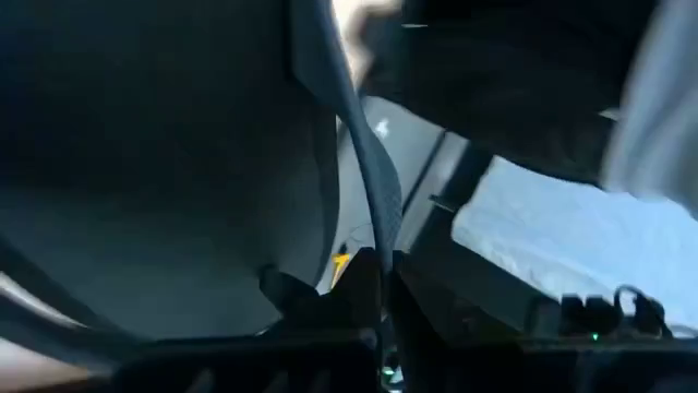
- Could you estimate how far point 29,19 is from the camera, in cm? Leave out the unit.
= 10
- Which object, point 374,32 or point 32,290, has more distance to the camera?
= point 374,32
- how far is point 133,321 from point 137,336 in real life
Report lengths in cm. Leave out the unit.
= 1
